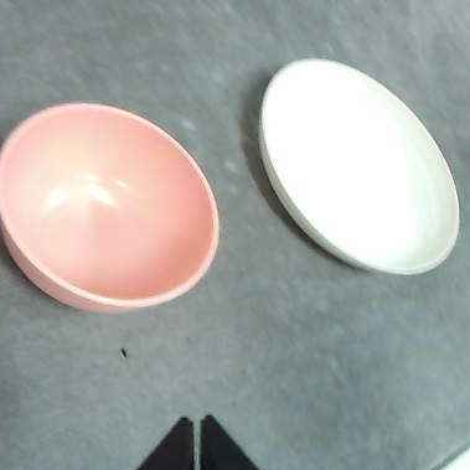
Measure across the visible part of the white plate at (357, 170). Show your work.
True size ≈ 19.8 cm
Edge pixels: (270, 83), (444, 257)
Apparent size = √((444 - 270)² + (257 - 83)²) = 246 px
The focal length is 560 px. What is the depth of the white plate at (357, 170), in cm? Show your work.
Distance from the camera = focal length × true size / apparent size = 560 × 19.8 / 246 = 45.1 cm
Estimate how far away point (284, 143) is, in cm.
45.3
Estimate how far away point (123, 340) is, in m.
0.330
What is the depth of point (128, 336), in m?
0.332
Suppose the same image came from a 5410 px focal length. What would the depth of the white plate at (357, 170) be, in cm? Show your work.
Distance from the camera = focal length × true size / apparent size = 5410 × 19.8 / 246 = 435.4 cm
